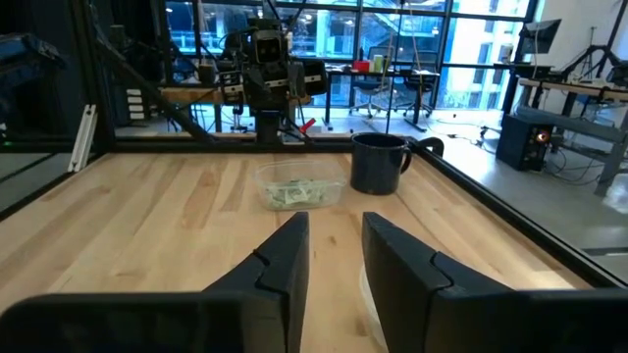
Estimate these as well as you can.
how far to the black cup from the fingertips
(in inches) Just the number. 17.2
